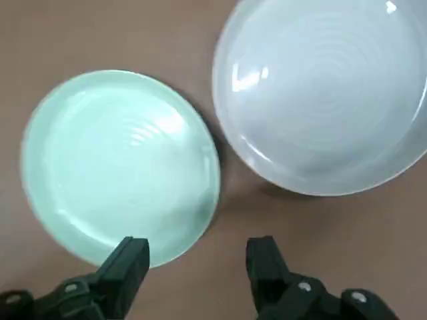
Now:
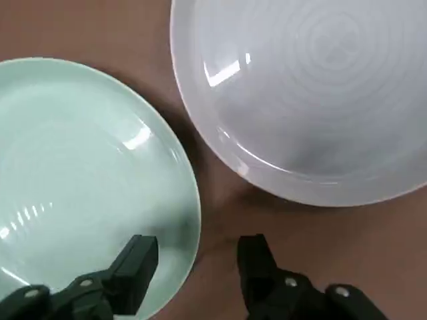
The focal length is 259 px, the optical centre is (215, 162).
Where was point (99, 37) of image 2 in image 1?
[159, 58]
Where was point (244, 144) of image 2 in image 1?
[257, 146]
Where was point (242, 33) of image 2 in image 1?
[264, 66]
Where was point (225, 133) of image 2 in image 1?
[243, 137]
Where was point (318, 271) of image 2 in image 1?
[304, 249]
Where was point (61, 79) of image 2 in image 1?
[128, 86]
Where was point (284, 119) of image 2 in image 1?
[288, 131]
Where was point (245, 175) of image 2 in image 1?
[256, 168]
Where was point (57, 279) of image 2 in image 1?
[103, 235]
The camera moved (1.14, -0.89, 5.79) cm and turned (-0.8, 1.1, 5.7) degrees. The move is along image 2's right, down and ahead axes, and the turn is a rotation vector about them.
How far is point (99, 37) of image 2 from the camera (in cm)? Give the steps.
Same point in image 1: (159, 58)
Lens distortion: small
Without the rotation = (159, 58) rotated by (0.8, -1.1, -5.7) degrees = (143, 60)
Parallax in x = 143 - 99 = 44 px
Pixels from centre = 143 - 215 = -72 px
Depth = (focal length × move right - pixels from centre × move ahead) / parallax = (259 × 1.14 - (-72) × 5.79) / 44 = (295.26 - (-416.88)) / 44 = 712.14 / 44 = 16.2 cm
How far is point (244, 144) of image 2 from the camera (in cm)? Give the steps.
Same point in image 1: (257, 146)
Lens distortion: small
Without the rotation = (257, 146) rotated by (0.8, -1.1, -5.7) degrees = (250, 139)
Parallax in x = 250 - 244 = 6 px, too small to triangulate
Estimated depth ≈ 16.3 cm
